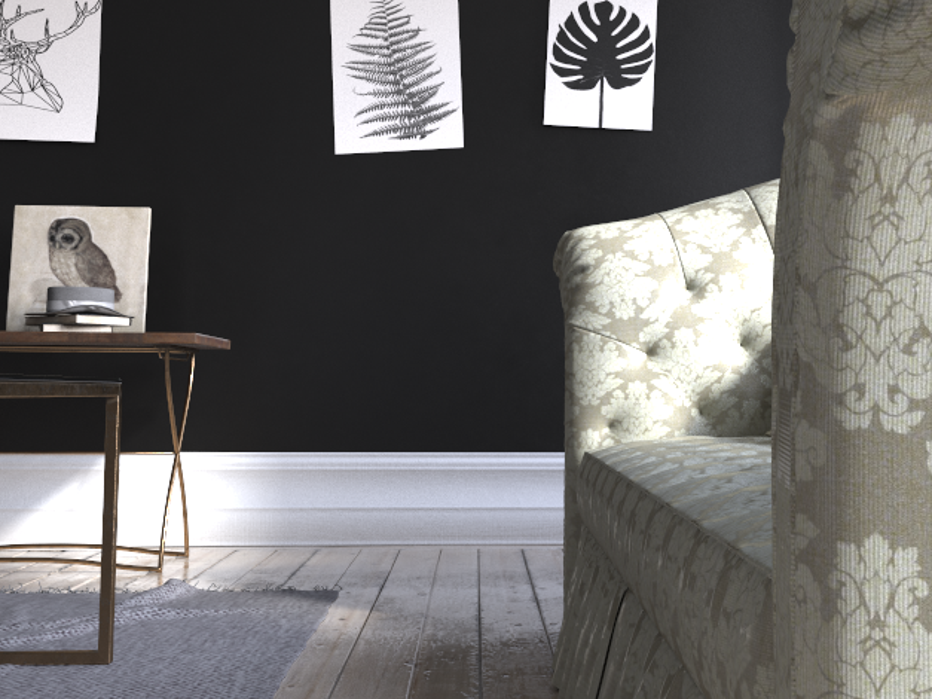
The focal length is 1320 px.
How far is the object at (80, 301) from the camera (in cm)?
411.3
